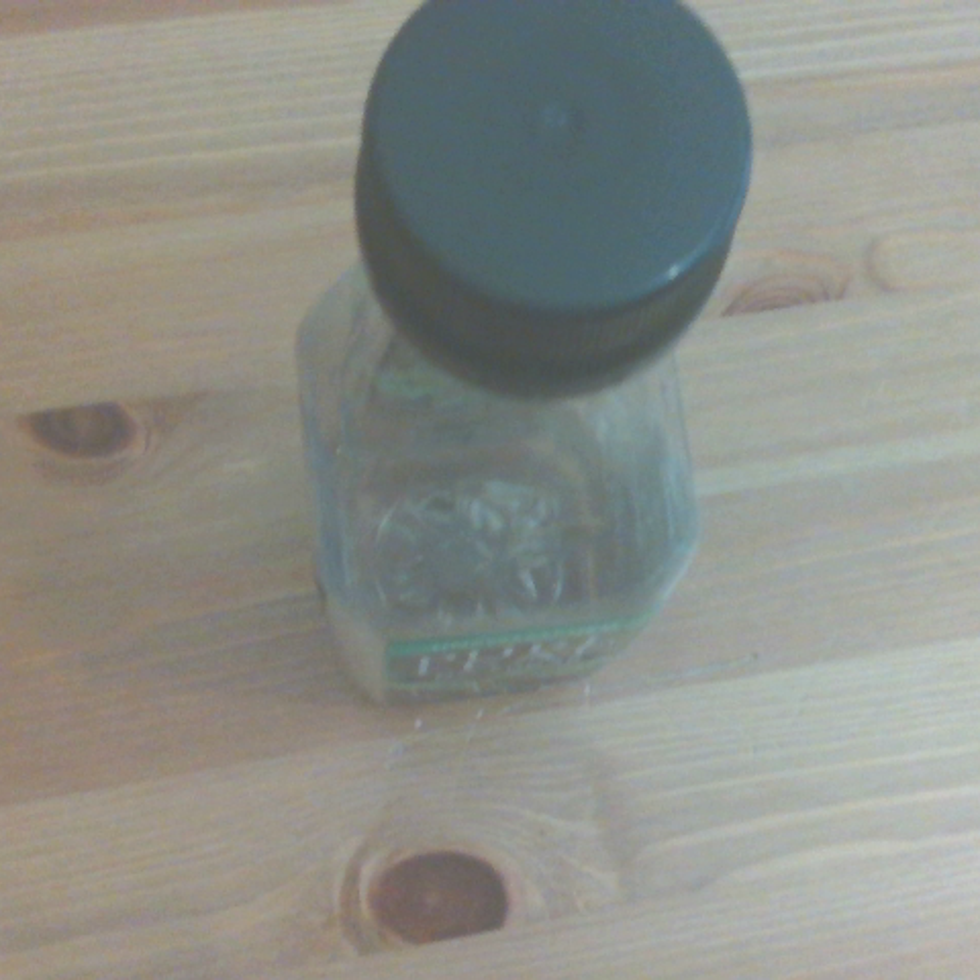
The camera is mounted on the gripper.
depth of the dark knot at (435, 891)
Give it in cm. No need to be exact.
28 centimeters
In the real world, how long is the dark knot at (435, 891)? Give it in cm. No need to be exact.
3 centimeters
